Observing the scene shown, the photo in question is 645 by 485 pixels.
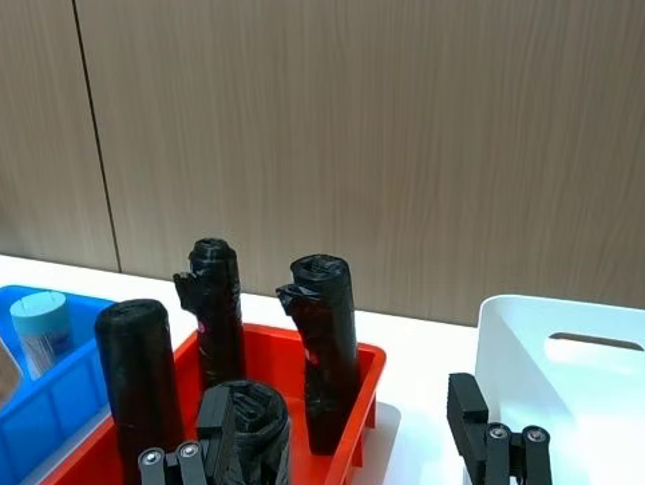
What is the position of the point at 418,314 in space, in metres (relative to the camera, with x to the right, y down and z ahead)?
(0.115, 0.086, 0.637)

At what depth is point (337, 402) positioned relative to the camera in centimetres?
41.8

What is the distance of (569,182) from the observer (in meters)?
0.53

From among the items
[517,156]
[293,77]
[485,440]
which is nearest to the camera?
[485,440]

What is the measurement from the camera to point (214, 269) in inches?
16.89

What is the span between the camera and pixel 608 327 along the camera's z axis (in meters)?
0.43

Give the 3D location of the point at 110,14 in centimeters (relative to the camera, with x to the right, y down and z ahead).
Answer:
(-25.0, -26.9, 61.4)

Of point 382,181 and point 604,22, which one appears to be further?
point 382,181

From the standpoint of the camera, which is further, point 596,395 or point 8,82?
point 8,82

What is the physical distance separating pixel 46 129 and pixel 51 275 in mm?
208

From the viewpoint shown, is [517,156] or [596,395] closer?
[596,395]

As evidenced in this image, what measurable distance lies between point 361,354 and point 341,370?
1.84 inches

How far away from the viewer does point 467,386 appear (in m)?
0.15

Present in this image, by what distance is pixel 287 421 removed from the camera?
247 millimetres

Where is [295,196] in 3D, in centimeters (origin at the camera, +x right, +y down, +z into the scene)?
(-3.3, -5.5, 62.9)

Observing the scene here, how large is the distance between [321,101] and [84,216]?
39.2 centimetres

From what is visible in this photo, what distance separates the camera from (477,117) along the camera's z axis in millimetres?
530

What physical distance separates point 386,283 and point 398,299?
0.082 feet

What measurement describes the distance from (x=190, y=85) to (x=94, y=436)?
1.336 feet

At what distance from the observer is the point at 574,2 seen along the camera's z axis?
1.529 ft

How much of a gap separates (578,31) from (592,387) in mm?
319

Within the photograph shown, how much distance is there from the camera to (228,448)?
0.488 feet

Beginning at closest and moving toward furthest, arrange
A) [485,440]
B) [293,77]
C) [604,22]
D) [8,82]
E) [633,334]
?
[485,440]
[633,334]
[604,22]
[293,77]
[8,82]
